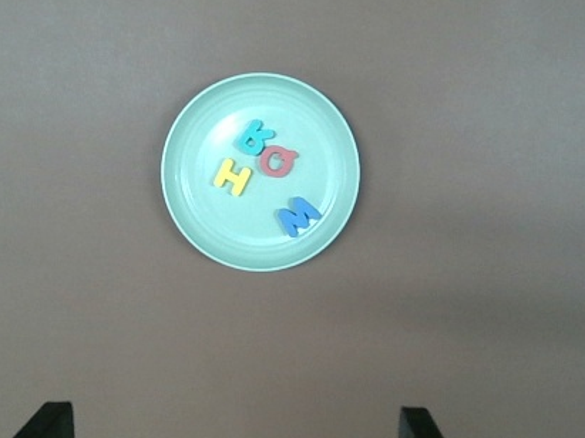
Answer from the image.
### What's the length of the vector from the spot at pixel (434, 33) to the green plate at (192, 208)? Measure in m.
Just about 0.304 meters.

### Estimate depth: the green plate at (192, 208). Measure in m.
That's 0.572 meters.

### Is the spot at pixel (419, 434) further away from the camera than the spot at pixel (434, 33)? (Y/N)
N

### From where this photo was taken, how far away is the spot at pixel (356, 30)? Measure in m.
0.561 meters, roughly.

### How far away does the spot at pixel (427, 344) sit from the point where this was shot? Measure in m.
It's about 0.617 meters away.

